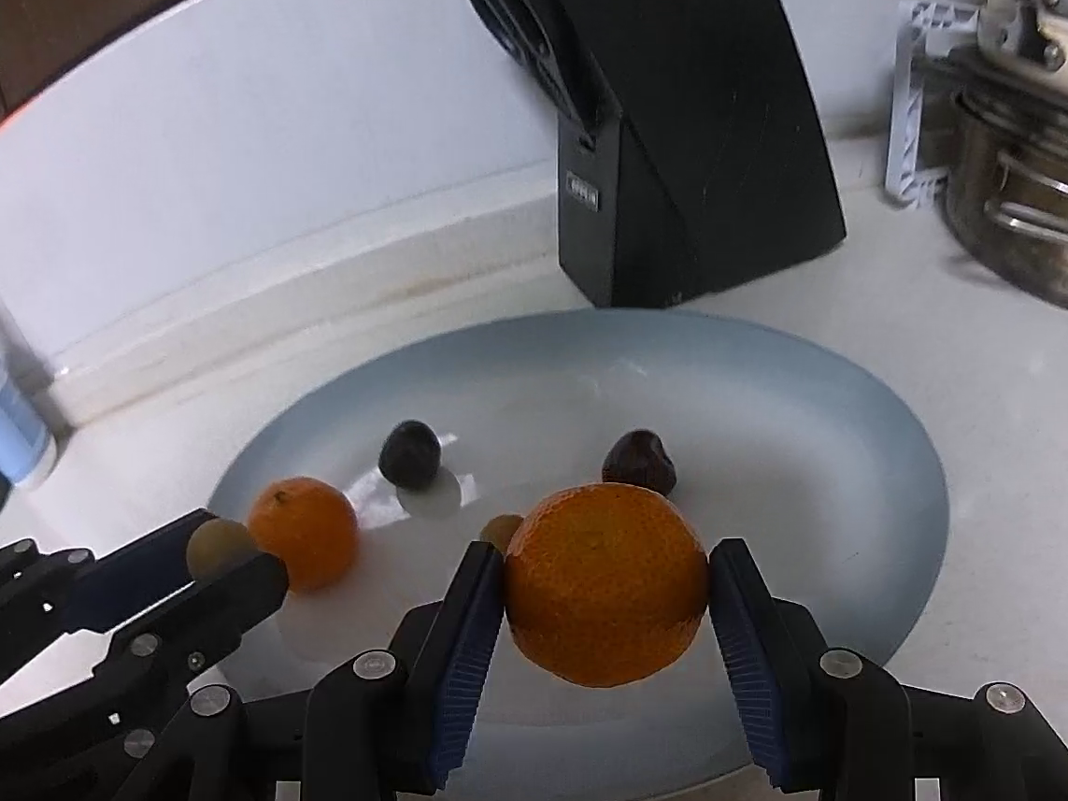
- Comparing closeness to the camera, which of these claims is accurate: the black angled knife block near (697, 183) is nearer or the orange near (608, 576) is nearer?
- the orange is nearer
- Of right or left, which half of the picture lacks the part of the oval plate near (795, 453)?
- left
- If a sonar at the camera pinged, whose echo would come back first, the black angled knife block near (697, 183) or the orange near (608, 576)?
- the orange
